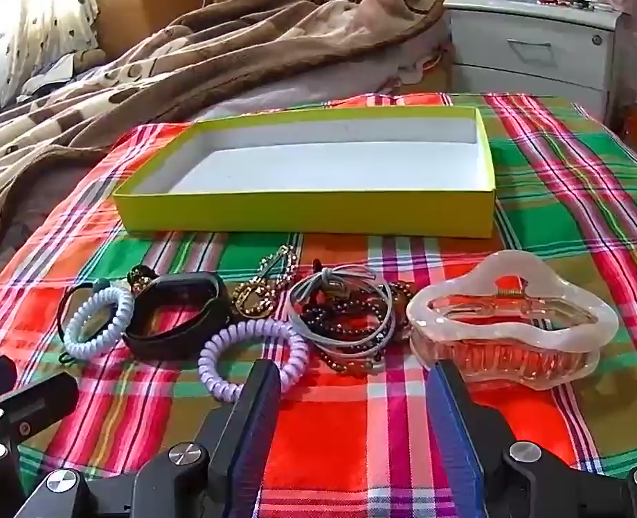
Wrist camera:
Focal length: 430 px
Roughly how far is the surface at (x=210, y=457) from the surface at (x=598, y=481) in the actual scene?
0.082 meters

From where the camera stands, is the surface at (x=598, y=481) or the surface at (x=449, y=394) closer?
the surface at (x=598, y=481)

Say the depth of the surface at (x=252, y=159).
0.383 meters

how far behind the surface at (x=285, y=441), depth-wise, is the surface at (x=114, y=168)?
0.256 meters

